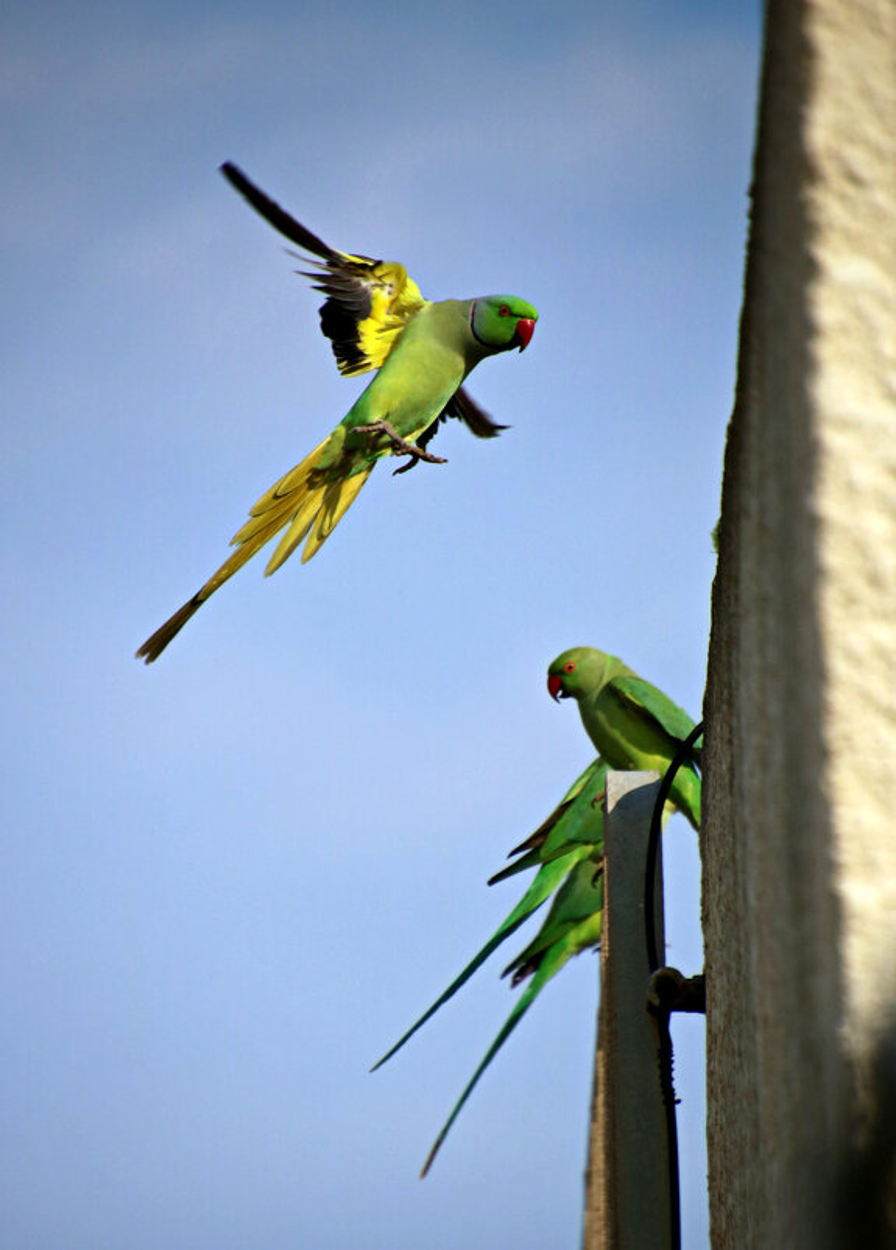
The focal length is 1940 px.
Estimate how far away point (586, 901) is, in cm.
140.9
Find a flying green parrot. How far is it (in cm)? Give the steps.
Position in the image: (385, 407)
Edge pixels: (151, 660), (427, 300)
Apparent size = √((427 - 151)² + (660 - 300)²) = 454 px
Physical size ≈ 32.5 cm
Depth = focal length × physical size / apparent size = 1940 × 32.5 / 454 = 138.9 cm
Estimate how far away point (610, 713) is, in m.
1.560
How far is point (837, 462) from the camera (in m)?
0.594
